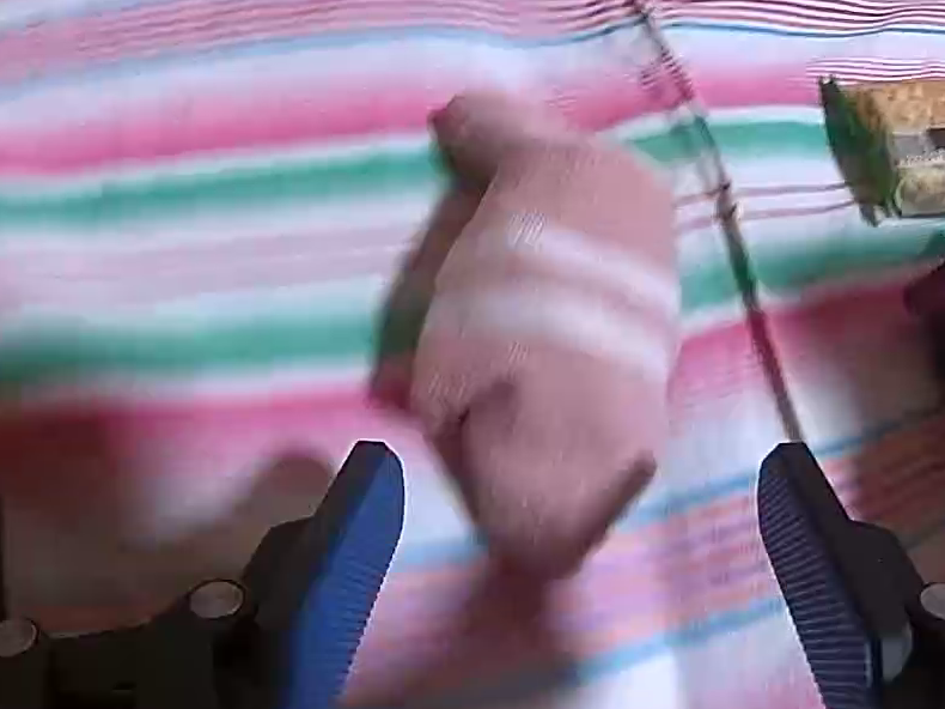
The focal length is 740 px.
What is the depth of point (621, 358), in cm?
13.7
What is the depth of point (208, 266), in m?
0.159
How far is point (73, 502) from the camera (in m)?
0.123
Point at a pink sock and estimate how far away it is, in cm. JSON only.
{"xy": [546, 350], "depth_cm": 13.2}
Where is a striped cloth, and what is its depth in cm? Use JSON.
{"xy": [80, 182], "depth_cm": 16.1}
